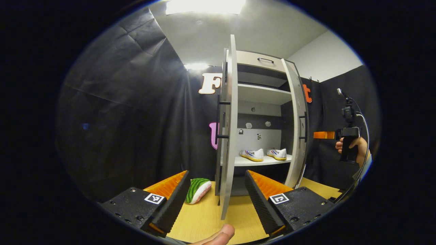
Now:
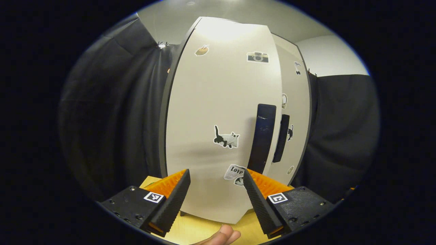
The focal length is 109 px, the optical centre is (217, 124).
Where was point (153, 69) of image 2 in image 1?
[185, 90]
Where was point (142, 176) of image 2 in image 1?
hidden
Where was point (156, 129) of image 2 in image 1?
[192, 139]
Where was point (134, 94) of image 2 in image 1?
[173, 110]
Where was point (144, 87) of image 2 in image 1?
[180, 104]
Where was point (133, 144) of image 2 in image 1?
[172, 151]
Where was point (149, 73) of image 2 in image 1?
[183, 93]
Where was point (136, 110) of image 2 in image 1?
[175, 123]
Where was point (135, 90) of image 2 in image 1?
[173, 106]
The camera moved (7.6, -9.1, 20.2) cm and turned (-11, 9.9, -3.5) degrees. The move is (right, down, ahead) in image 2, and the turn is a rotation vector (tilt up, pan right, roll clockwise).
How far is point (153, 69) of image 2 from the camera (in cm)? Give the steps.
Same point in image 1: (185, 90)
Lens distortion: too large to triangulate
Depth: about 73.6 cm
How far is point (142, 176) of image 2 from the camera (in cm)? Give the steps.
Same point in image 1: hidden, so can't triangulate
Depth: about 66.2 cm
